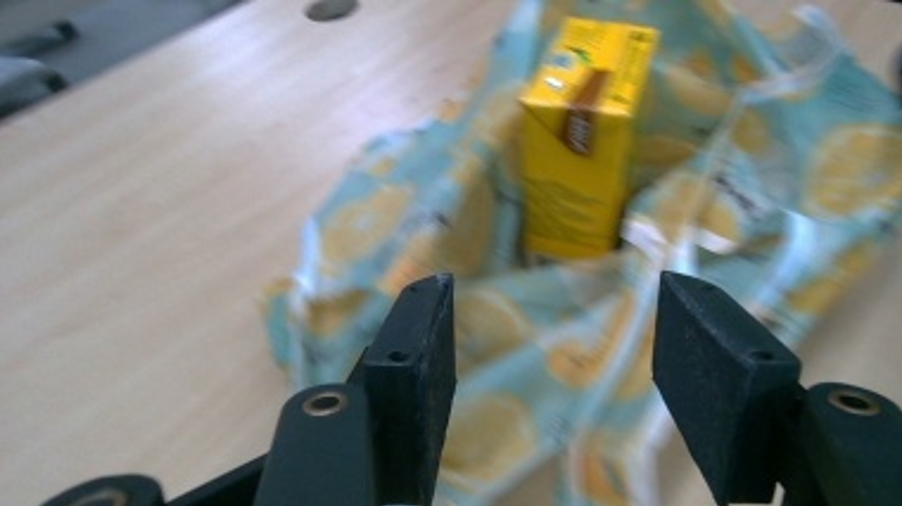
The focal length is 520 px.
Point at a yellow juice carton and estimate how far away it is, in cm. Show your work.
Position in the image: (582, 96)
Opposite edges: (522, 127), (629, 148)
Span in pixels = √((629 − 522)² + (148 − 127)²) = 109 px
Real span ≈ 4.1 cm
Distance from the camera = focal length × real span / span in pixels = 520 × 4.1 / 109 = 19.6 cm
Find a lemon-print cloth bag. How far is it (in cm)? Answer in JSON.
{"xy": [786, 157], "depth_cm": 23.1}
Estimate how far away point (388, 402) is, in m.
0.074
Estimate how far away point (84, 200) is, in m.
0.332
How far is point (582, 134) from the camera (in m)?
0.189
